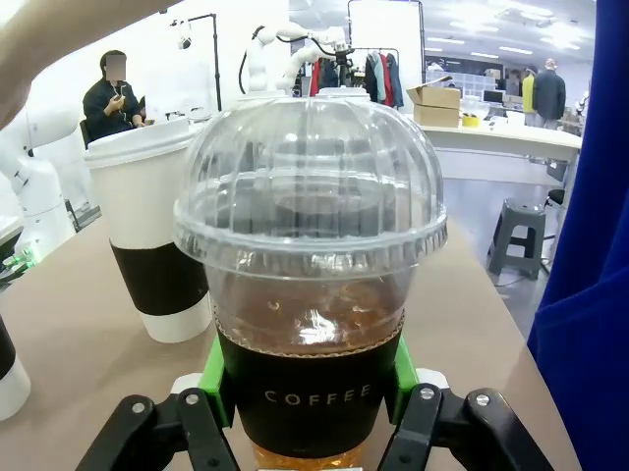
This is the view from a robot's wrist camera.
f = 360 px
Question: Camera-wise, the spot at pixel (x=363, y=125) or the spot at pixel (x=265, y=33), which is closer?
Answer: the spot at pixel (x=363, y=125)

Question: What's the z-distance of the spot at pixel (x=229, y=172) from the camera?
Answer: about 9.3 centimeters

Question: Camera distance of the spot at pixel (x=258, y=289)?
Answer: about 9.4 centimeters

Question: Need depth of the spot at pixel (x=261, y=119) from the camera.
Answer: about 9.5 centimeters

